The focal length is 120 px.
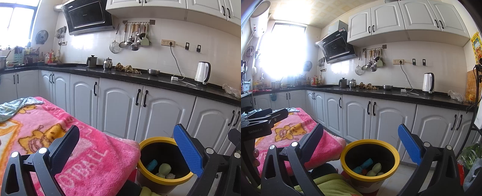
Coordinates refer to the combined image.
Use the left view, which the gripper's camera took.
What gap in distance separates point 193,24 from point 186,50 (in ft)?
1.22

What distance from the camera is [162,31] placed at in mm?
1152

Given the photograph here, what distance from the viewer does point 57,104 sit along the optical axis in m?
1.38

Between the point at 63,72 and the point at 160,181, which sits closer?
the point at 160,181

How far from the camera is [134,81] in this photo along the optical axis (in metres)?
0.85

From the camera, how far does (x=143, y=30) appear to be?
122.6 centimetres

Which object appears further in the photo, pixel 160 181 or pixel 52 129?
pixel 52 129

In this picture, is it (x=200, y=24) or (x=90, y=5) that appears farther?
(x=90, y=5)

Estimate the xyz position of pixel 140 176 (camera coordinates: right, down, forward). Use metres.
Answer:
(0.077, 0.308, 0.374)

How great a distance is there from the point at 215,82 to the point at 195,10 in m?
0.83

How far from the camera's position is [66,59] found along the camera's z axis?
1.90 m

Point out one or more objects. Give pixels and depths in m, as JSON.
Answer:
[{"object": "pink blanket", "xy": [87, 163], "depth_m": 0.280}]

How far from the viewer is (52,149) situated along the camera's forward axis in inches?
2.74

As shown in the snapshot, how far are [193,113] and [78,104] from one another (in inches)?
42.90

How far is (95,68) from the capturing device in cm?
134.5

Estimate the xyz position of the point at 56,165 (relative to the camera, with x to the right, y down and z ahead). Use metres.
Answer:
(-0.047, 0.049, 0.064)

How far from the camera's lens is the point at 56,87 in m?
1.31

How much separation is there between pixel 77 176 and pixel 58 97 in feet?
4.36
